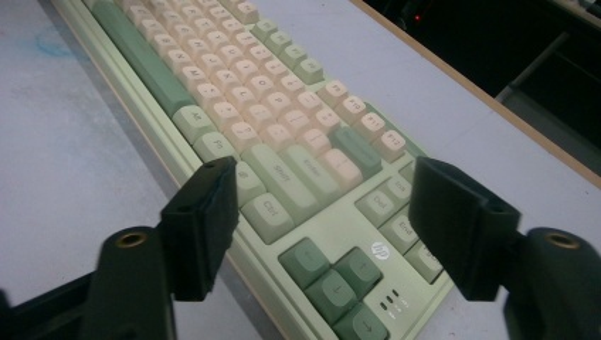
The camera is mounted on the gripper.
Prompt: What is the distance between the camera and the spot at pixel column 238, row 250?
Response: 0.145 m

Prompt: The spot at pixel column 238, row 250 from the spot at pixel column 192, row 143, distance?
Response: 0.066 m

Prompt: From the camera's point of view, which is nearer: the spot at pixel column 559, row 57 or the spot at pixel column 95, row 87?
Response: the spot at pixel column 95, row 87

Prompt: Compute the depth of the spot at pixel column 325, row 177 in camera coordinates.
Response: 0.174 m

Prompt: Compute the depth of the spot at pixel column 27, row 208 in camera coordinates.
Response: 0.141 m

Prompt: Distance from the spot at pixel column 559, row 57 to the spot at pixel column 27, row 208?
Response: 1.708 m

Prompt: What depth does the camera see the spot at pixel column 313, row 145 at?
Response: 0.188 m

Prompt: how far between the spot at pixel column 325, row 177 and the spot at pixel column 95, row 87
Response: 0.163 m

